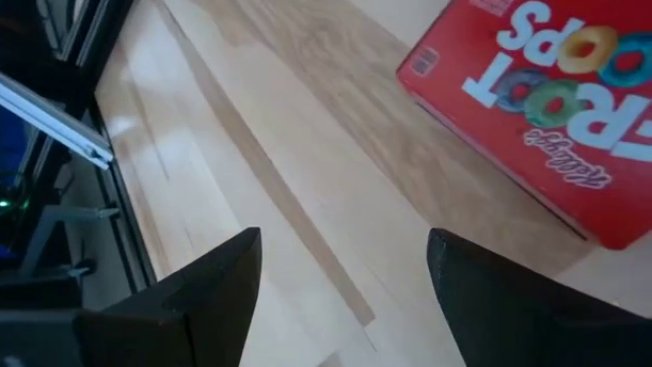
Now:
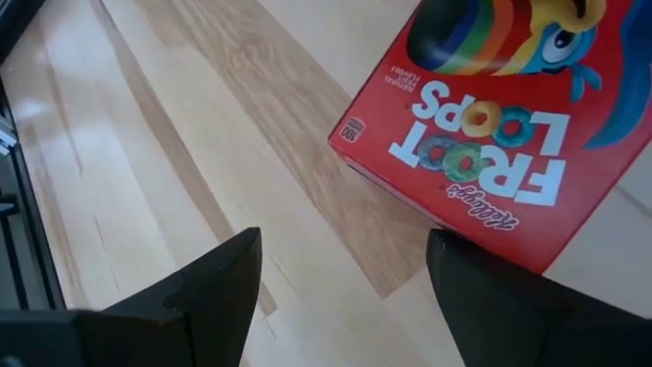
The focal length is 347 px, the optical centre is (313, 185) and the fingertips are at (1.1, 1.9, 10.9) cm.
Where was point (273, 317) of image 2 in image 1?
[371, 327]
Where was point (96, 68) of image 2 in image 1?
[173, 81]
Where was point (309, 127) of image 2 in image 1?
[396, 114]
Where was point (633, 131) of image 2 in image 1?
out of view
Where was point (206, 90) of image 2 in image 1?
[278, 86]
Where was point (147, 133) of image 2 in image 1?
[225, 138]
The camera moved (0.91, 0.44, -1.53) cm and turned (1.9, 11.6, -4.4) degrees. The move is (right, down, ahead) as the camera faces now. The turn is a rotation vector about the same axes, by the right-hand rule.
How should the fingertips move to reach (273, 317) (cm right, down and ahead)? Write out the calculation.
Match in image 1: (371, 327)
Lens distortion: small
With the camera's turn undone = (371, 327) rotated by (-1.9, -11.6, 4.4) degrees = (289, 341)
Parallax in y = 341 − 317 = 24 px
Pixels from centre = 341 − 185 = 156 px
Depth = (focal length × move down − pixels from centre × move ahead) / parallax = (347 × 0.44 − 156 × (-1.53)) / 24 = (152.68 − (-238.68)) / 24 = 391.36 / 24 = 16.3 cm
Right of the camera = (x − centre x) × depth / focal length = (273 − 313) × 16.3 / 347 = -1.9 cm
Down from the camera = (y − centre y) × depth / focal length = (317 − 185) × 16.3 / 347 = 6.2 cm
From the fingertips = (right, down, depth) − fingertips = (-1.9, 6.2, 16.3) − (1.1, 1.9, 10.9) = (-3.0, 4.3, 5.4) cm
Would the fingertips close on that exact spot? no
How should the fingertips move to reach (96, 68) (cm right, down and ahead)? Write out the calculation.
Match in image 1: (173, 81)
Lens distortion: small
With the camera's turn undone = (173, 81) rotated by (-1.9, -11.6, 4.4) degrees = (94, 69)
Parallax in x = 94 − 96 = -2 px, too small to triangulate
Estimated depth ≈ 27.3 cm
Right of the camera ≈ -17.3 cm
Down from the camera ≈ -9.3 cm
From the fingertips = (right, down, depth) − fingertips = (-17.3, -9.3, 27.3) − (1.1, 1.9, 10.9) = (-18.4, -11.2, 16.4) cm
Would the fingertips close on that exact spot? no
